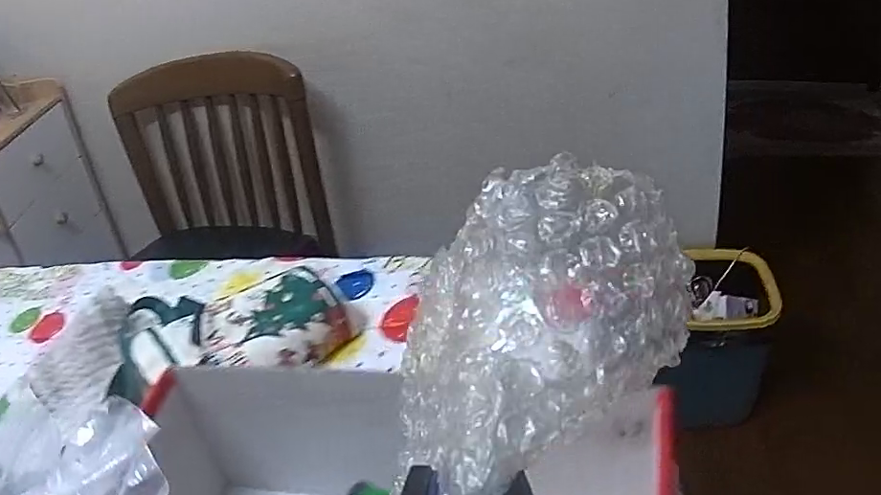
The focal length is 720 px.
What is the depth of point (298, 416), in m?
0.39
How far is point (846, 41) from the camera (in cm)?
248.3
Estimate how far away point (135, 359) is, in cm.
49.4
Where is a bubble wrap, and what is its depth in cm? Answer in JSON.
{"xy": [555, 304], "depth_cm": 13.1}
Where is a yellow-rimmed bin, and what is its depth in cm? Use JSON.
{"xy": [720, 373], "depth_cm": 126.4}
